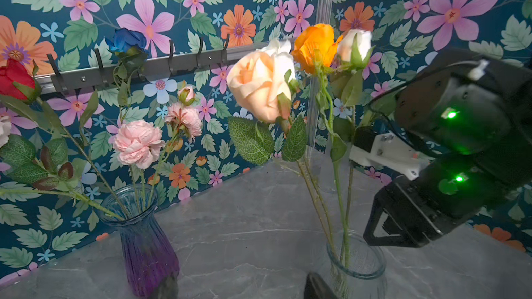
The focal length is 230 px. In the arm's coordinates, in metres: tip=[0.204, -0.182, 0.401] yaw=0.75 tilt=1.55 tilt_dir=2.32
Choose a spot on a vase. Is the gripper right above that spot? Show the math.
Vase: at (150, 255)
Going straight down, the gripper lands: below the picture
Error right in the picture ~ -0.184 m
Error up in the picture ~ 0.250 m
Picture right, in the arm's axes = (cos(yaw), sin(yaw)) = (cos(0.75), sin(0.75)) = (0.732, 0.682)
Picture up, in the arm's axes = (-sin(yaw), cos(yaw)) = (-0.682, 0.732)
Move = error right * picture right + error up * picture up = -0.184 * (0.732, 0.682) + 0.250 * (-0.682, 0.732) = (-0.305, 0.058) m
New position = tip + move = (0.204, -0.182) + (-0.305, 0.058) = (-0.101, -0.124) m
Length of the move = sqrt((-0.305)**2 + 0.058**2) = 0.310 m
Lined up (within 0.02 m)? 0.310 >= 0.02, so no
